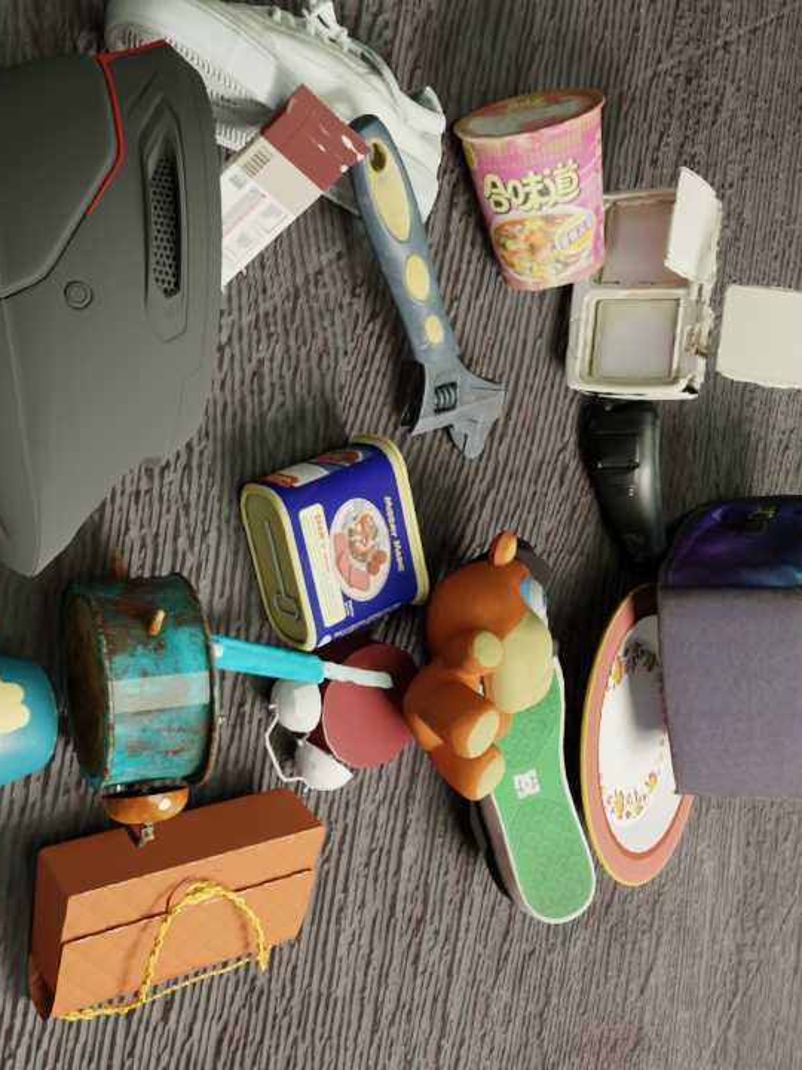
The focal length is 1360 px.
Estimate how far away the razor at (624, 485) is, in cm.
102.7
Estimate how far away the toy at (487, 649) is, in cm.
88.1
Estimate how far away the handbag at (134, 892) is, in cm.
83.0
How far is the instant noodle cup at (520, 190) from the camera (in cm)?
89.8
